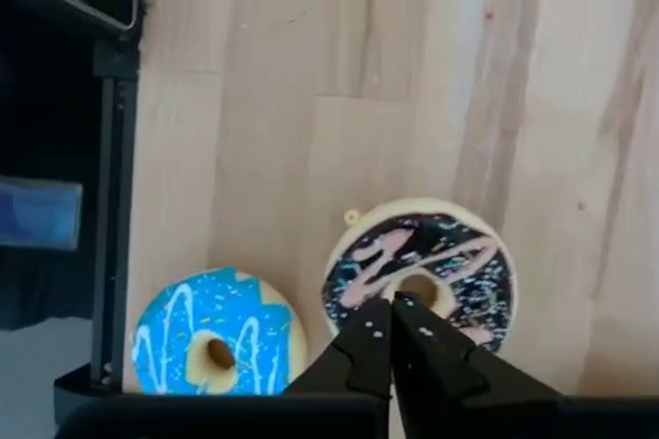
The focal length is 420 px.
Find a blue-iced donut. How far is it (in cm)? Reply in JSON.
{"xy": [222, 305], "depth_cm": 18.4}
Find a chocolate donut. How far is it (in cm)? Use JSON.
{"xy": [419, 238], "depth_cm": 16.7}
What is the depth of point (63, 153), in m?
0.218
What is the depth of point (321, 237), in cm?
20.2
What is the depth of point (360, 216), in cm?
19.7
